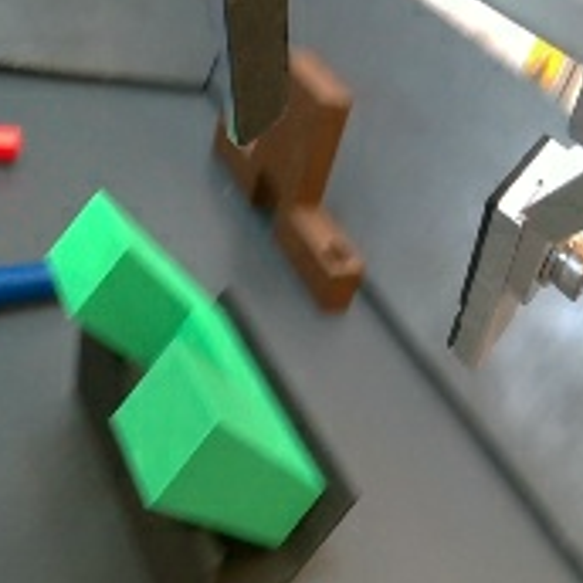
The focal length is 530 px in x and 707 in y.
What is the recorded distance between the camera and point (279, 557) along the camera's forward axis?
0.797 ft

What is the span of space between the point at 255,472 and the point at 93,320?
7.8cm

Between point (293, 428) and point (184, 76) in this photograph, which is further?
point (184, 76)

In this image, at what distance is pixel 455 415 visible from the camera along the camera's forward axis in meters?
0.37

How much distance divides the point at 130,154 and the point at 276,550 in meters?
0.29

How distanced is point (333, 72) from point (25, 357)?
1.163 ft

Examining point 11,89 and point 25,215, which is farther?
point 11,89

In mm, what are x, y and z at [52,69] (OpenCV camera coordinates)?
(-204, -142, 470)

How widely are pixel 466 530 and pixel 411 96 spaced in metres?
0.29

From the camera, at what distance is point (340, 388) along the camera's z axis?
0.35 m

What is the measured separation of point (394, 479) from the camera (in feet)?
1.02

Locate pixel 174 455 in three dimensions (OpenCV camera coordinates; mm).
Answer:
(-36, 39, 167)

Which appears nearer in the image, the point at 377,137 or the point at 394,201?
the point at 394,201

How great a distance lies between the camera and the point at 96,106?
471mm

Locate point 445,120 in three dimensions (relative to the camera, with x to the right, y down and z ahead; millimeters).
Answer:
(134, -111, 455)

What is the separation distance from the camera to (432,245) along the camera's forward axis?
1.374ft

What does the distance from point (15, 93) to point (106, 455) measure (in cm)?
29.2

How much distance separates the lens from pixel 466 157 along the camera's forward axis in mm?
436

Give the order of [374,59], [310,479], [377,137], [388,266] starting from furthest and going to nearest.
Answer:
1. [374,59]
2. [377,137]
3. [388,266]
4. [310,479]

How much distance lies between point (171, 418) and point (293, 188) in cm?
25.5

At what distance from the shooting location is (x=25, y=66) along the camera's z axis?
45.7 centimetres

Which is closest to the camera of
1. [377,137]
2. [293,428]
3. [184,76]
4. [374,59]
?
[293,428]

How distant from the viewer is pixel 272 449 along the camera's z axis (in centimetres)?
20.3
